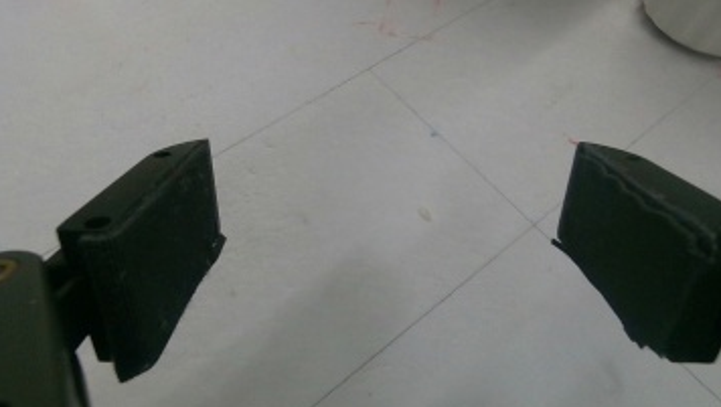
The camera's distance to the point at x=432, y=82 comes out to 18.3 centimetres.
The point at x=185, y=355 lies at roughly 13.0 centimetres from the camera.
In terms of distance to the camera, between the point at x=181, y=53 and the point at x=649, y=191 the larger belongs to the point at x=181, y=53.
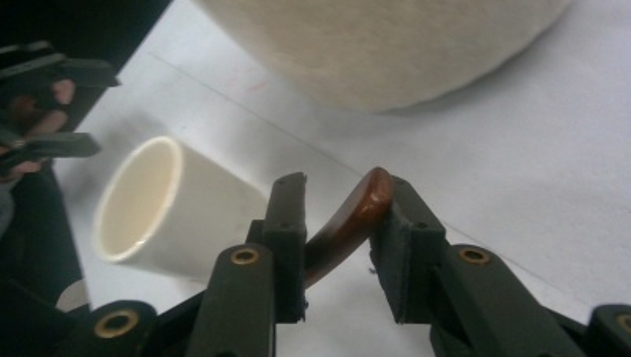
The camera's distance to the point at x=434, y=29 comes out to 11.6 centimetres.
The point at x=256, y=68 lies at roughly 27.8 centimetres from the camera.
In terms of distance to the camera, between the point at x=394, y=142 and the point at x=472, y=218 the larger belongs to the point at x=394, y=142.
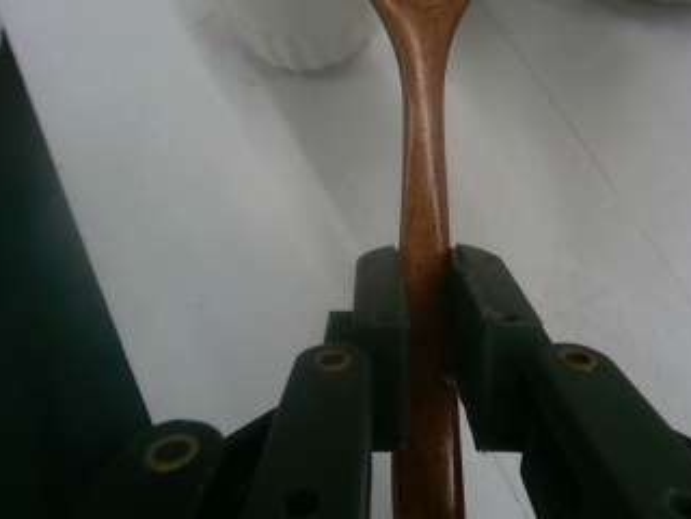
The camera's distance to the point at x=31, y=405 comes out to 26.0 centimetres.
The point at x=346, y=264 lies at roughly 18.7 centimetres from the camera.
In terms of distance to the camera, between the point at x=232, y=150 and the point at x=685, y=275 the larger belongs to the point at x=232, y=150.
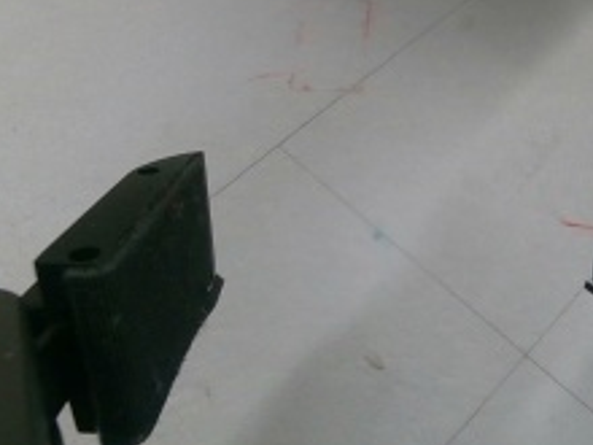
The camera's distance to the point at x=130, y=122 comes out to 18.9 centimetres.
The point at x=518, y=295 lies at roughly 14.7 centimetres from the camera.
In terms of distance to the camera, between the point at x=79, y=136 and the point at x=268, y=287 the larger belongs to the point at x=79, y=136.
